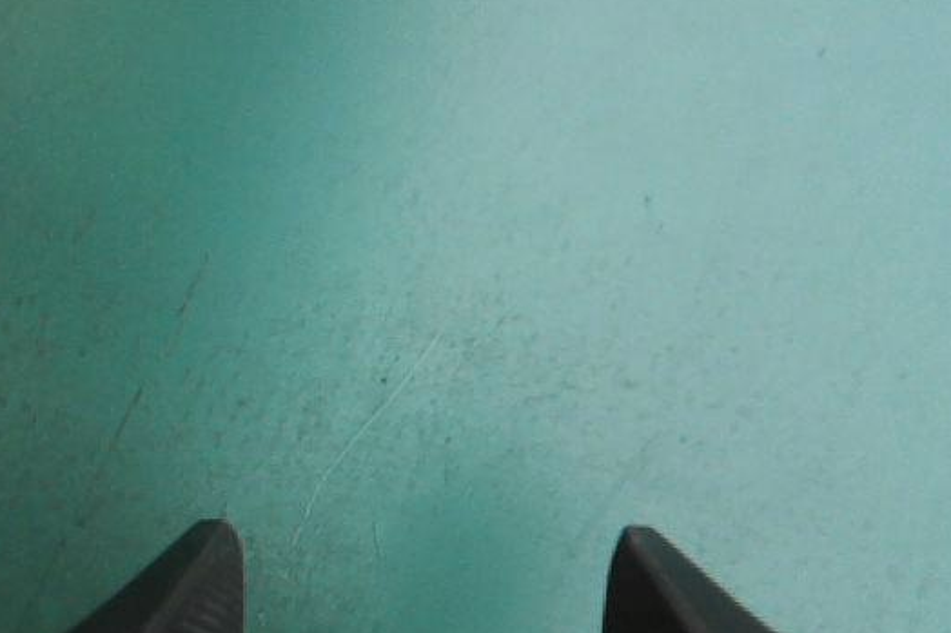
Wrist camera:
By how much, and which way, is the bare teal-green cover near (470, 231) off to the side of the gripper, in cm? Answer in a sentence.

The left/right displacement of the bare teal-green cover near (470, 231) relative to the tool tip is 1.9 centimeters right.

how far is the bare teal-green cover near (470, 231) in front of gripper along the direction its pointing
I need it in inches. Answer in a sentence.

Along the tool axis, the bare teal-green cover near (470, 231) sits beyond the tool tip by 8.5 inches.

